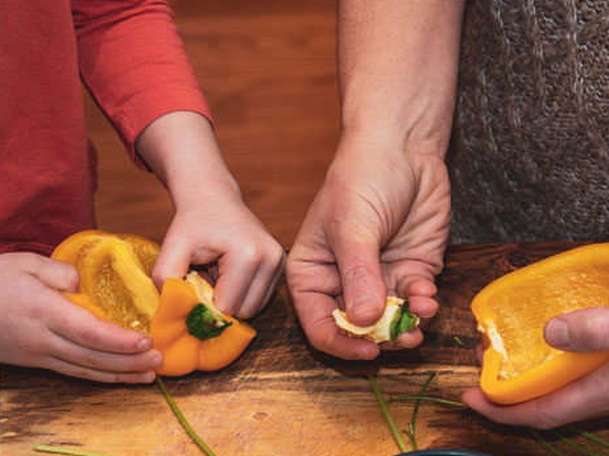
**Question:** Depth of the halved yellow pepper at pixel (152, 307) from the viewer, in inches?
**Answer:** Estimated at 31.2in.

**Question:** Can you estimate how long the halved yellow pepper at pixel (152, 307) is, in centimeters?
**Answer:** Somewhere around 11.5cm.

